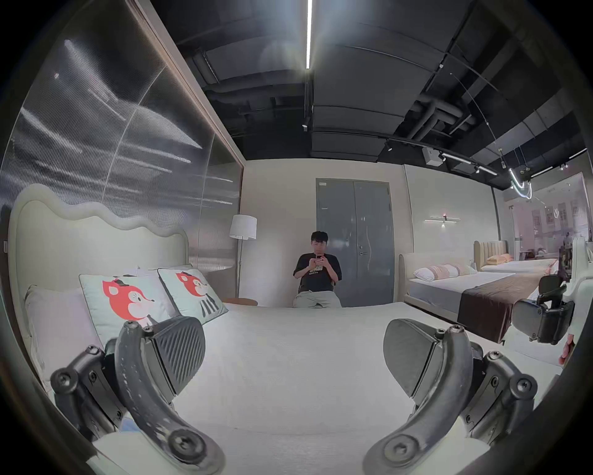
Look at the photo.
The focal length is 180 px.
Can you tell me which is farther away, the surface at column 253, row 377 or the surface at column 441, row 198? Use a full sentence.
=> Between the surface at column 253, row 377 and the surface at column 441, row 198, the greater distance from the camera belongs to the surface at column 441, row 198.
Can you tell me which is farther away, the surface at column 425, row 265 or the surface at column 369, row 374? Use a full sentence.
=> Between the surface at column 425, row 265 and the surface at column 369, row 374, the greater distance from the camera belongs to the surface at column 425, row 265.
Can you tell me which is farther away, the surface at column 401, row 317 or the surface at column 249, row 350? Use a full sentence.
=> Between the surface at column 401, row 317 and the surface at column 249, row 350, the greater distance from the camera belongs to the surface at column 401, row 317.
I'm wondering how far the surface at column 401, row 317 is from the surface at column 249, row 350. Give it in cm. Use a full sentence.
=> Going straight from the surface at column 249, row 350 to the surface at column 401, row 317 covers 98.2 centimeters.
Judging from the image, how far is the surface at column 253, row 377 from the surface at column 369, row 374 in cm? Use a full sentence.
=> The actual distance between the surface at column 253, row 377 and the surface at column 369, row 374 is close to 41.0 centimeters.
Compute the depth of the surface at column 304, row 224 in camera coordinates. Give it in cm. Use a full sentence.
=> From the viewpoint of this photo, the surface at column 304, row 224 is 305.0 centimeters away.
Find the distance between the surface at column 425, row 265 and the surface at column 441, row 198. Give it in cm. Use a full sentence.
=> distance from the surface at column 425, row 265 to the surface at column 441, row 198 is roughly 165.2 centimeters
